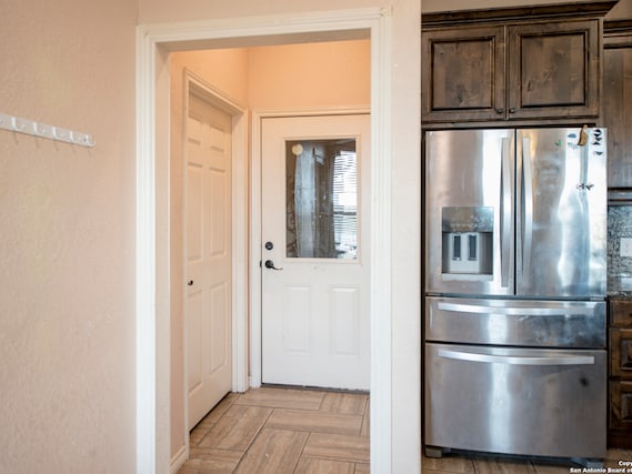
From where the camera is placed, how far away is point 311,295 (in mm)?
3306

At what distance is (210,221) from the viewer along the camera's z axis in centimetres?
289

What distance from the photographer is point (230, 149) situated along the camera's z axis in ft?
10.6

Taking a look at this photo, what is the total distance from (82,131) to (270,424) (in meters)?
2.03

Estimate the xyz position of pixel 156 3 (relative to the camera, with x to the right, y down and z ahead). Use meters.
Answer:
(-0.72, -1.05, 1.97)

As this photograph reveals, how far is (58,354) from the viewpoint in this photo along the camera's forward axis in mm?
1526

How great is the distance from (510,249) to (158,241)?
5.68ft

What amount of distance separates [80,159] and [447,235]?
1750 mm

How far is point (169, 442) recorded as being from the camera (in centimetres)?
210

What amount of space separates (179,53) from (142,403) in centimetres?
175

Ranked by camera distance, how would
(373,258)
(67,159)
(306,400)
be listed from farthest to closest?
1. (306,400)
2. (373,258)
3. (67,159)

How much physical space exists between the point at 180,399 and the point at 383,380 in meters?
1.14

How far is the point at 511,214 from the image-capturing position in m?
2.25

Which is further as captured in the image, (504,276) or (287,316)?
(287,316)

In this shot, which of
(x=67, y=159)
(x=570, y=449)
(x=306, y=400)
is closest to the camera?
(x=67, y=159)

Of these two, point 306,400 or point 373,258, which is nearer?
point 373,258

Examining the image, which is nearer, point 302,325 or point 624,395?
point 624,395

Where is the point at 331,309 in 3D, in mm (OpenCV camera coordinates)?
(115, 539, 3281)

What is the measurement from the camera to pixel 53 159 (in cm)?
150

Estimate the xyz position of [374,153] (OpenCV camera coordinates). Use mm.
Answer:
(246, -349, 1846)

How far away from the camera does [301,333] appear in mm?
3333

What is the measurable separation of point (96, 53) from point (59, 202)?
62 cm

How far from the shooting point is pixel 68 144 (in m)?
1.57
